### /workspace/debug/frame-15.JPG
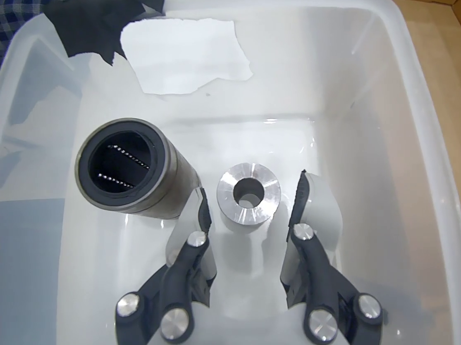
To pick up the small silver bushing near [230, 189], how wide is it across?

4cm

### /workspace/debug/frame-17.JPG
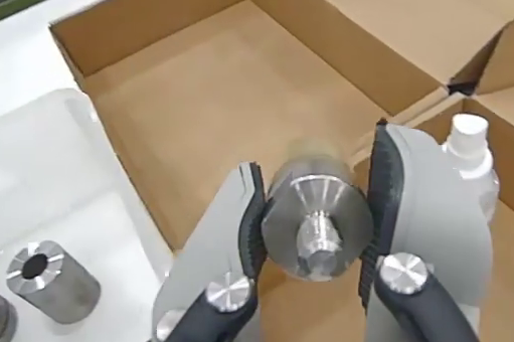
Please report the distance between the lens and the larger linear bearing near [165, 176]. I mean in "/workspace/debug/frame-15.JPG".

10cm

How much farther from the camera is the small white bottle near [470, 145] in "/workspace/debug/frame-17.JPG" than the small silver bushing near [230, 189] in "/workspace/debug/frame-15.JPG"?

10cm

